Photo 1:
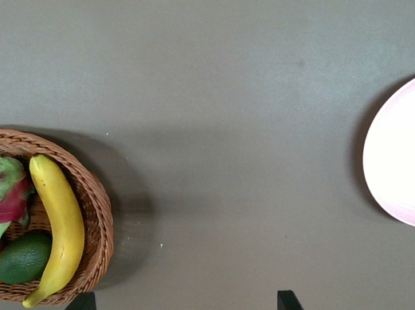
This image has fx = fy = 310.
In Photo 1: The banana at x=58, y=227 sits 40.8 cm from the camera.
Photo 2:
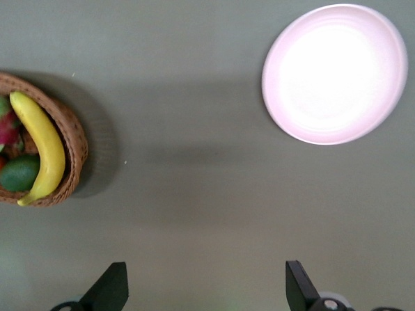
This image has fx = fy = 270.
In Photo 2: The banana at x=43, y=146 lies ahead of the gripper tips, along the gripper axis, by 31.8 cm.
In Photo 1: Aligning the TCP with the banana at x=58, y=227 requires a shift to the left.
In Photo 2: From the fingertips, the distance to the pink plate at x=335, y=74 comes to 36.0 cm.
